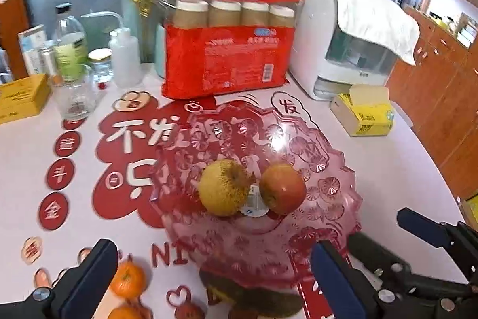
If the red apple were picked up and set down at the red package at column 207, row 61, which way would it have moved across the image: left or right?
left

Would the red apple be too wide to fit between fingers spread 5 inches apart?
no

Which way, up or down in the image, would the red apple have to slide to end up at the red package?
up

